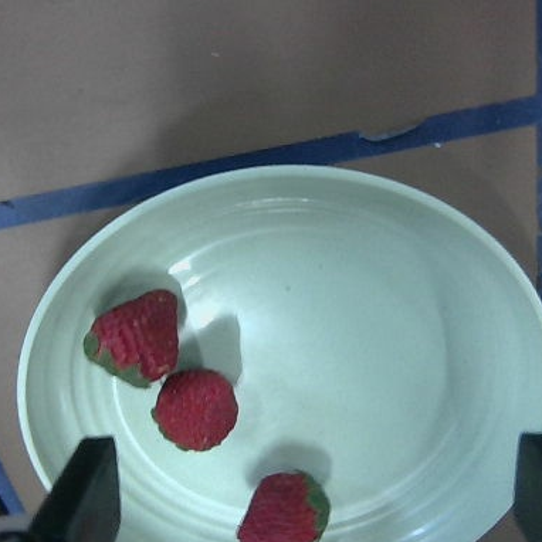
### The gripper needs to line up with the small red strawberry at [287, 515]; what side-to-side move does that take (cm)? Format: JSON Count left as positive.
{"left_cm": 0.6}

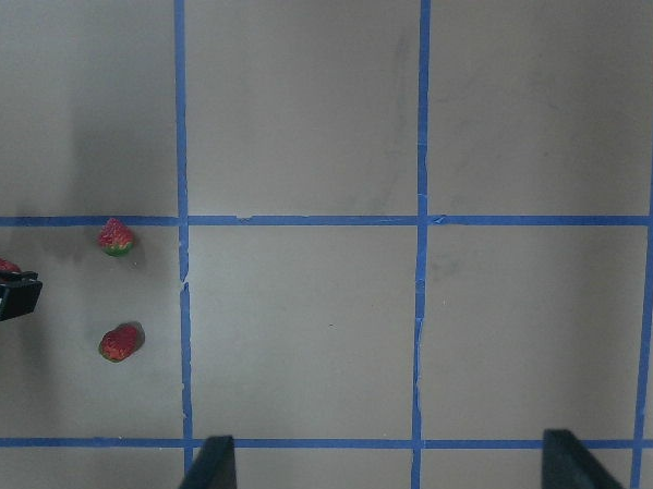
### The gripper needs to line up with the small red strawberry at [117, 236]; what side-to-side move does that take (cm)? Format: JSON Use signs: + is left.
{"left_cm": 24.1}

